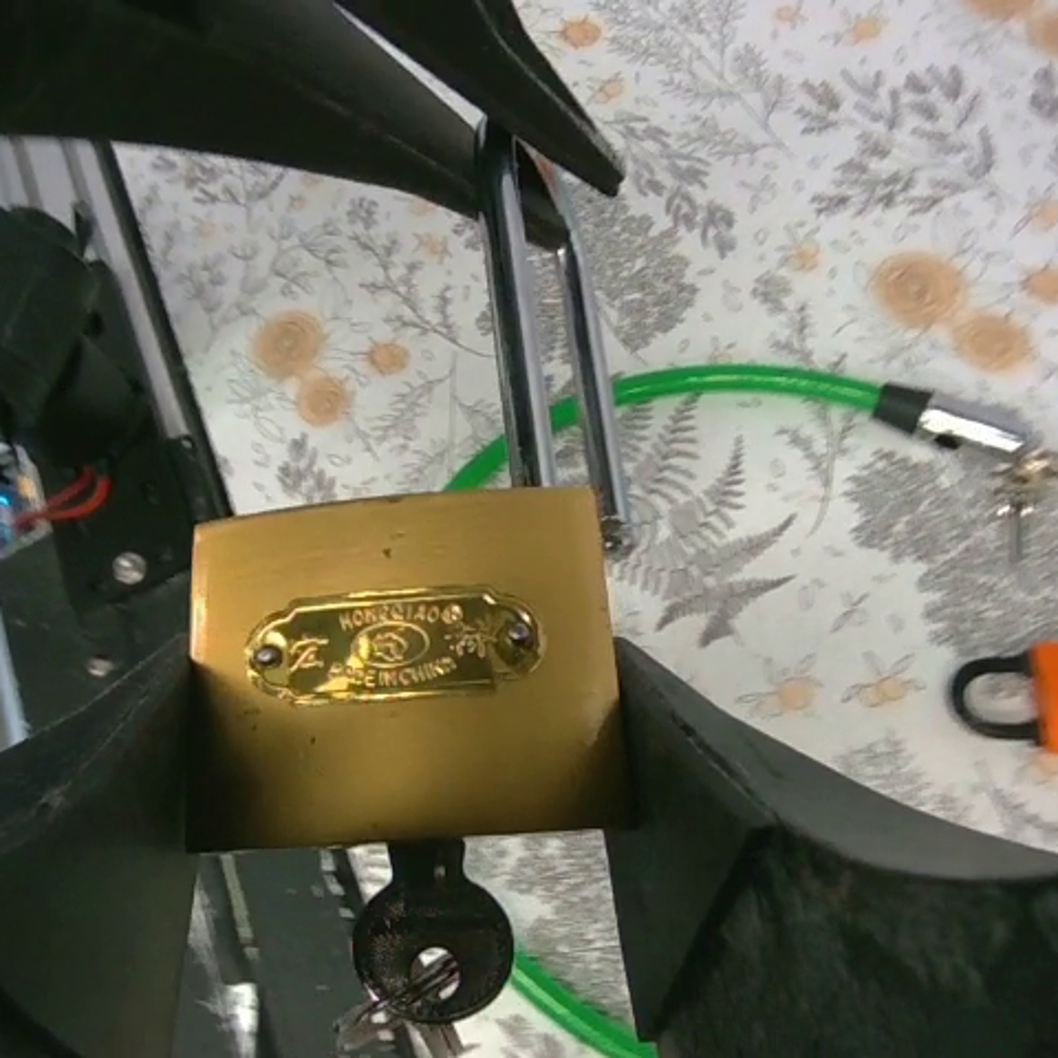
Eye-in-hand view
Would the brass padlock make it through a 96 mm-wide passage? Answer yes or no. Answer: Yes.
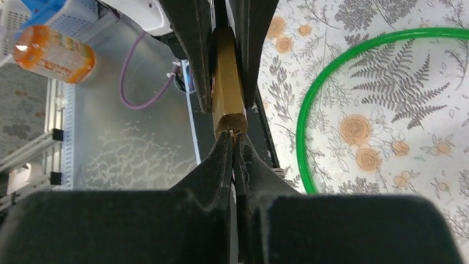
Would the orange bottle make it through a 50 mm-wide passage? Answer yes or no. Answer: No.
